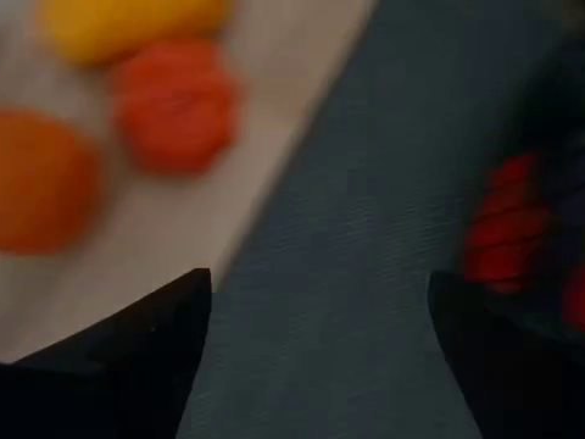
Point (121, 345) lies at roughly 6 centimeters from the camera.
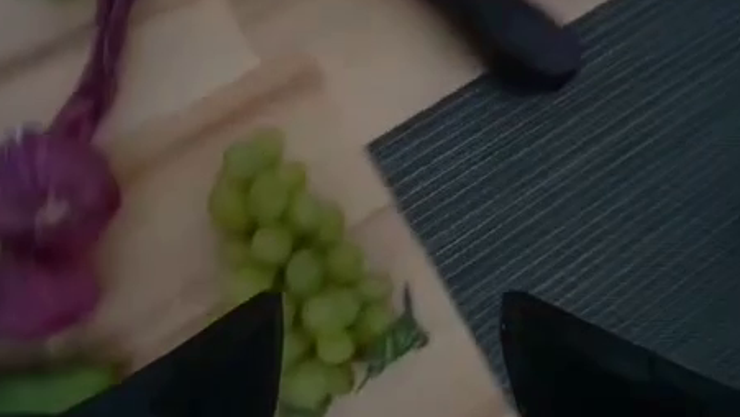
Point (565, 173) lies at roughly 31 centimeters from the camera.
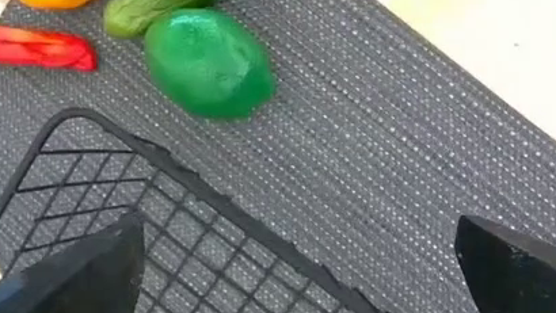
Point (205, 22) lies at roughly 27 centimeters from the camera.
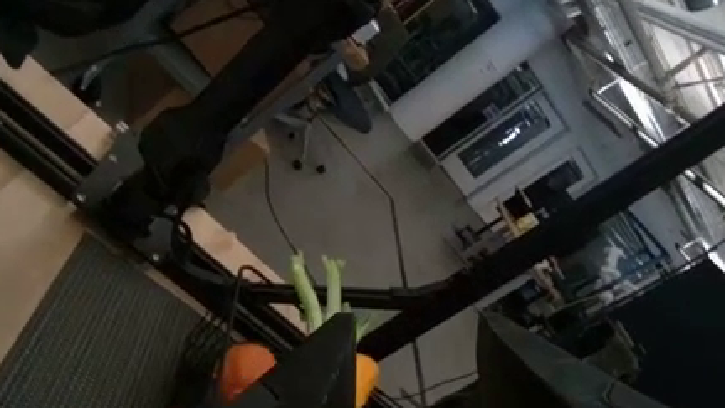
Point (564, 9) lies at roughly 517 centimeters from the camera.
